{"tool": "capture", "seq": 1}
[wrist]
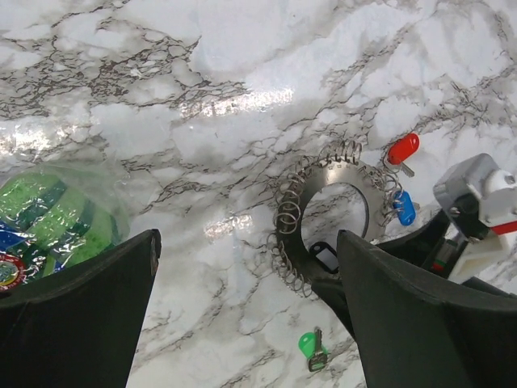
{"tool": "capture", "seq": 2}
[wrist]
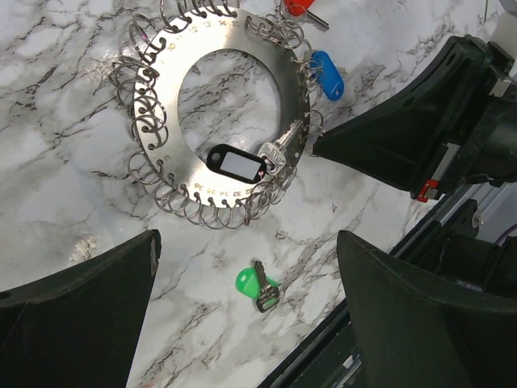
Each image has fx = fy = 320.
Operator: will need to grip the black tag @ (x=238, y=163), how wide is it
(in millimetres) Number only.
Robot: 22
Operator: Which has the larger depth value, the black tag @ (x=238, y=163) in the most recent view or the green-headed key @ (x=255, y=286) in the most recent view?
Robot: green-headed key
